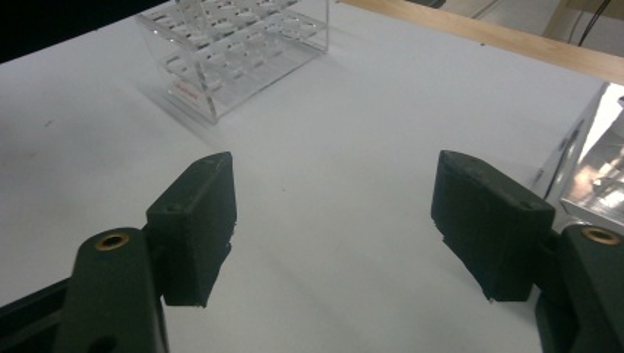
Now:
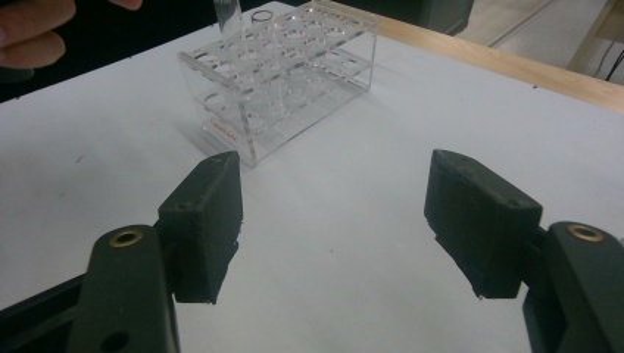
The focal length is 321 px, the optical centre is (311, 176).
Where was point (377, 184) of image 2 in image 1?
[328, 133]
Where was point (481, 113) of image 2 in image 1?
[430, 69]
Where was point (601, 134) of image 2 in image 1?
[535, 84]
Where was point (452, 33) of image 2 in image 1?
[431, 7]
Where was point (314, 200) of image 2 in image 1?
[270, 149]
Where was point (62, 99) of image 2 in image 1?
[28, 70]
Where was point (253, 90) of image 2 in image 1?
[207, 46]
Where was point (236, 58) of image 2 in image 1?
[192, 19]
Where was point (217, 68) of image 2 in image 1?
[173, 28]
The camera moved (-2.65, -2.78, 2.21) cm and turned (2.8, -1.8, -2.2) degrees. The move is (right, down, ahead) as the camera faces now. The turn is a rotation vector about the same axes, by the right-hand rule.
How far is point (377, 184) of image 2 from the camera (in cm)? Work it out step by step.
Same point in image 1: (328, 133)
Lens distortion: small
Without the rotation = (328, 133) rotated by (-2.8, 1.8, 2.2) degrees = (339, 150)
Parallax in x = 339 - 377 = -38 px
Pixels from centre = 339 - 311 = 28 px
Depth = (focal length × move right - pixels from centre × move ahead) / parallax = (321 × (-2.65) - 28 × 2.21) / (-38) = (-850.65 - 61.88) / (-38) = -912.53 / (-38) = 24.0 cm
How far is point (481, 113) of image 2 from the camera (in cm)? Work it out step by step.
Same point in image 1: (430, 69)
Lens distortion: small
Without the rotation = (430, 69) rotated by (-2.8, 1.8, 2.2) degrees = (443, 90)
Parallax in x = 443 - 481 = -38 px
Pixels from centre = 443 - 311 = 132 px
Depth = (focal length × move right - pixels from centre × move ahead) / parallax = (321 × (-2.65) - 132 × 2.21) / (-38) = (-850.65 - 291.72) / (-38) = -1142.37 / (-38) = 30.1 cm
